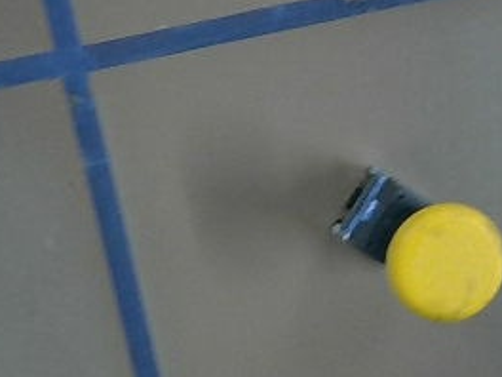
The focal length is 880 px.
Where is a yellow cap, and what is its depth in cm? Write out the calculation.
Pixel: (447, 250)
Edges: (445, 204), (445, 320)
Apparent size = 320 − 204 = 116 px
Real size ≈ 3.7 cm
Depth = focal length × real size ÷ apparent size = 880 × 3.7 ÷ 116 = 28.1 cm
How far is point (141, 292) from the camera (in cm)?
34.3
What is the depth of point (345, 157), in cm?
34.7
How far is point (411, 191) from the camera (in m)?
0.345
